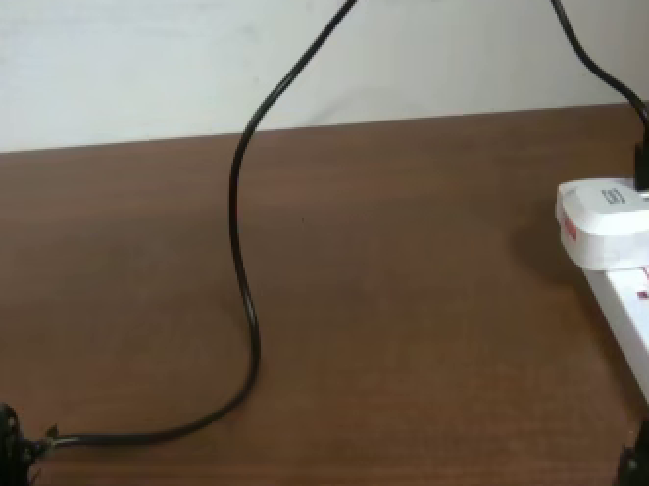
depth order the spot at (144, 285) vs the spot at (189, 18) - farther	the spot at (189, 18)
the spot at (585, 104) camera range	60 cm
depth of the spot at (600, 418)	30 cm
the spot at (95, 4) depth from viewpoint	56 cm
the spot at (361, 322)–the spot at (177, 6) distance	35 cm
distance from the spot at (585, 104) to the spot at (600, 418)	39 cm
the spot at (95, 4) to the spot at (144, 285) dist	29 cm
